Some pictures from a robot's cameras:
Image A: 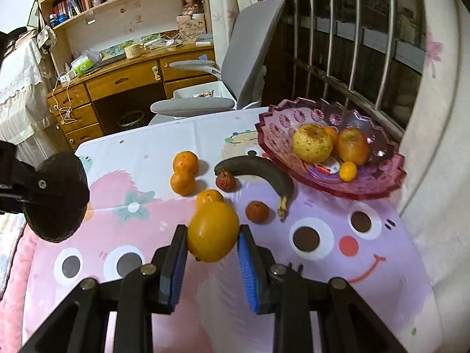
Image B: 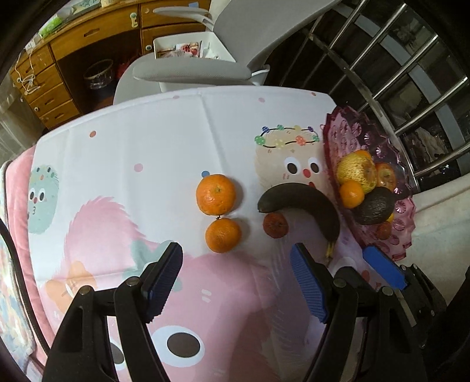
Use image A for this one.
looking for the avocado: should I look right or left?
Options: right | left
left

